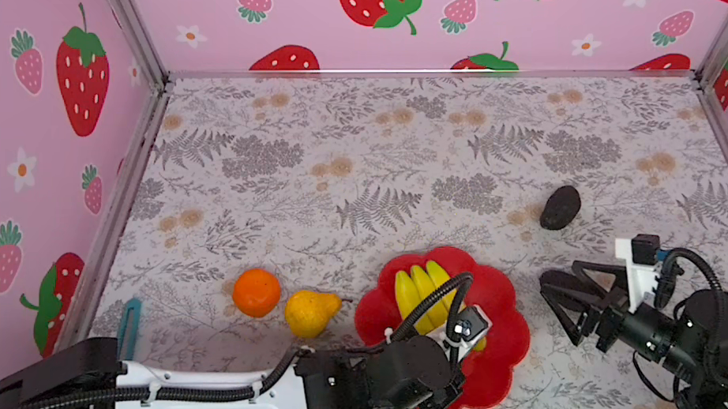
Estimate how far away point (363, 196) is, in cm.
105.1
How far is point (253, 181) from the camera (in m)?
1.073
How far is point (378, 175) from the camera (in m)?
1.083
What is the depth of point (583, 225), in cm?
101.2
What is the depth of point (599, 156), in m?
1.107
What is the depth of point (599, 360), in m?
0.864
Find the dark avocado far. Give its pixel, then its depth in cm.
(561, 206), 99.5 cm
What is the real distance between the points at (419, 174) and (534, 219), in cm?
22.4
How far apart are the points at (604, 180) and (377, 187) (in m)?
0.423
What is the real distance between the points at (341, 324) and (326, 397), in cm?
32.5
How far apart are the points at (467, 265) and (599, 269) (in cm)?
20.6
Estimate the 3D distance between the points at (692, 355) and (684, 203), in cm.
45.1
